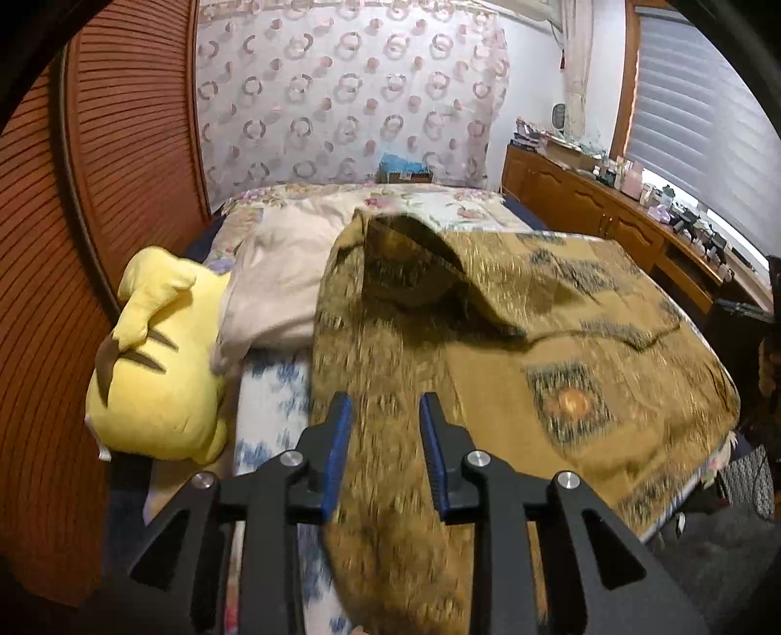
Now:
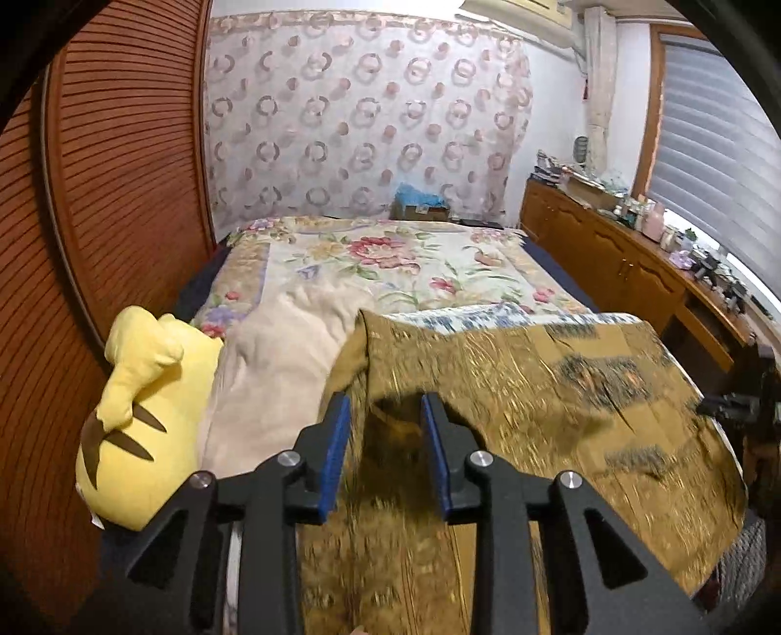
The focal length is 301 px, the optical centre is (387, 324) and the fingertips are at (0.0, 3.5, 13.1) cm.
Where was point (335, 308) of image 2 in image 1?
[335, 210]
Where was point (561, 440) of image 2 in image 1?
[534, 298]
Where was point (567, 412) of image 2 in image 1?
[536, 273]
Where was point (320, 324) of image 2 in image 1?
[323, 220]
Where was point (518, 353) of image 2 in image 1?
[491, 247]
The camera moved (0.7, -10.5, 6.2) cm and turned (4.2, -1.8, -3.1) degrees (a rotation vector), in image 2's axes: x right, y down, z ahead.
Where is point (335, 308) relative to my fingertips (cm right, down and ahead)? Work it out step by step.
Same point in image 1: (335, 210)
Lens distortion: too large to triangulate
Depth by eye: about 30.8 cm
Right of the camera = (x - centre x) * depth / focal length = (335 - 387) * 30.8 / 301 = -5.3 cm
Down from the camera = (y - centre y) * depth / focal length = (308 - 324) * 30.8 / 301 = -1.6 cm
From the fingertips = (right, down, depth) - fingertips = (-5.3, -1.6, 30.8) - (0.0, 3.5, 13.1) = (-5.3, -5.1, 17.7) cm
Is that point where the fingertips would close? no
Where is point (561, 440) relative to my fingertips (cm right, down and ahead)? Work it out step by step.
Same point in image 1: (534, 298)
Lens distortion: too large to triangulate
Depth by eye: about 23.1 cm
Right of the camera: about 16.2 cm
Down from the camera: about 10.8 cm
From the fingertips = (right, down, depth) - fingertips = (16.2, 10.8, 23.1) - (0.0, 3.5, 13.1) = (16.2, 7.3, 10.0) cm
Is that point where the fingertips would close? no
